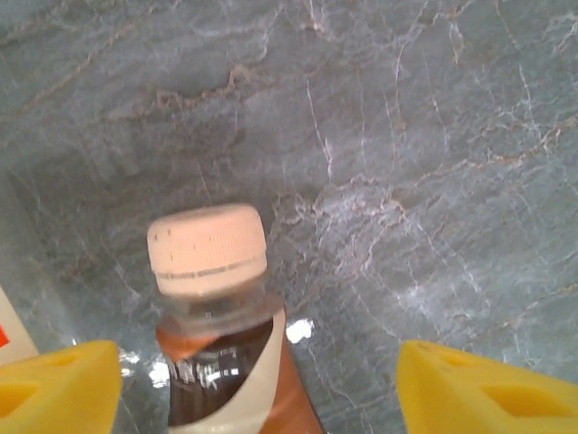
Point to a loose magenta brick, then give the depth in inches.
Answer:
I can't tell, because I don't see any loose magenta brick.
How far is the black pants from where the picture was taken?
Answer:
I can't spot any black pants.
